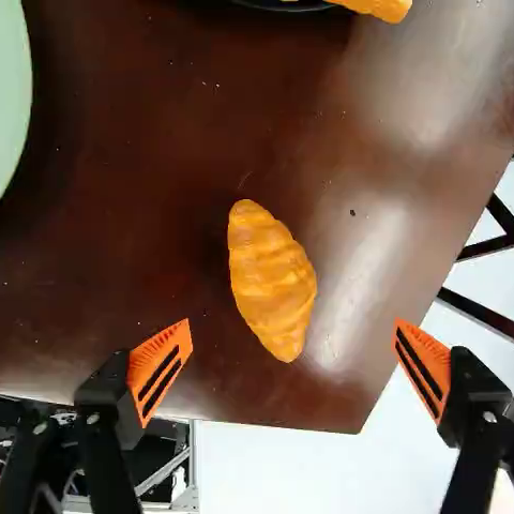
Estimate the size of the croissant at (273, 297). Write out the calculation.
Real size ≈ 12.6 cm
Edges: (269, 212), (276, 359)
Size in the image = √((276 - 269)² + (359 - 212)²) = 147 px
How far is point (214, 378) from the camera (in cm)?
23.8
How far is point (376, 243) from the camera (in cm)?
25.6
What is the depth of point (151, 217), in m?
0.186
